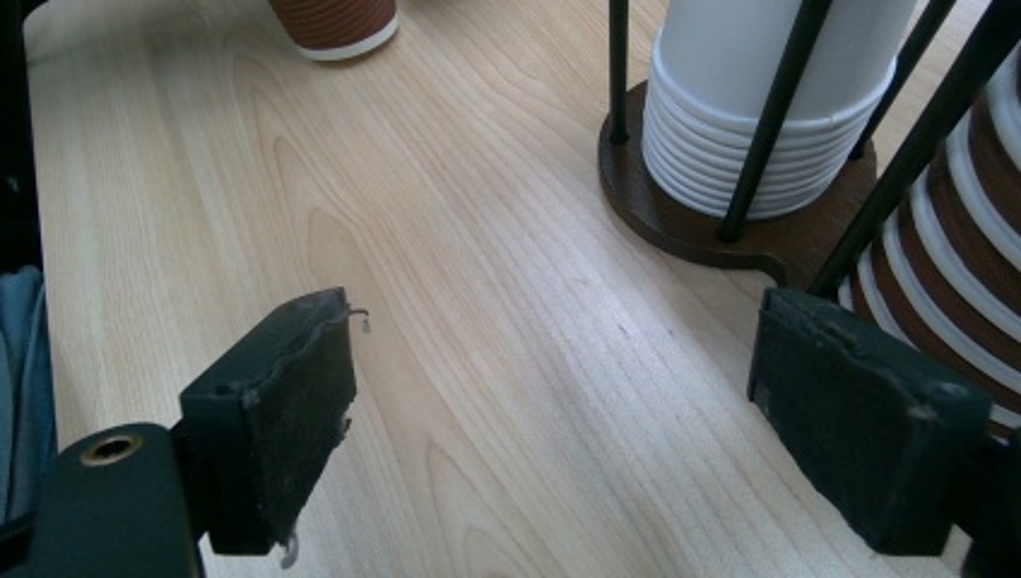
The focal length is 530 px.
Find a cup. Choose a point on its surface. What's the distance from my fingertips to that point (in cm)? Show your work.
Where the fingertips would meet: at (550, 319), depth ~ 11.2 cm
Cup: at (335, 30), depth ~ 27.8 cm
Ahead = object depth - fingertip depth = 27.8 - 11.2 = 16.6 cm
Right of the fingertips ~ -10.1 cm
Down from the fingertips ~ -14.5 cm
Distance = sqrt(ahead**2 + right**2 + down**2) = sqrt(16.6**2 + (-10.1)**2 + (-14.5)**2) = 24.2 cm
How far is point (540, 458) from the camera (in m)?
0.17
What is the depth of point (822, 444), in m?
0.08
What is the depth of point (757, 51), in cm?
14.2
